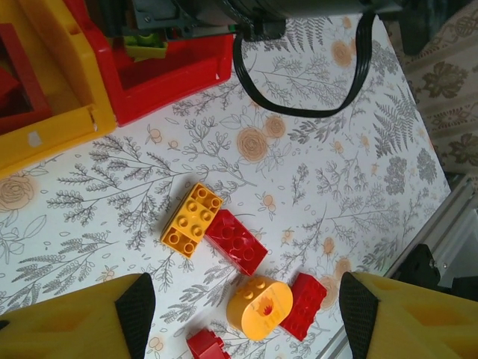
Of two statements, 'the yellow bin near 60,54 is left of the centre' and 'the yellow bin near 60,54 is right of the centre', which is false, the second or the first?
The second
Which border of the image, right or left, is nearer to the yellow bin near 60,54?
Left
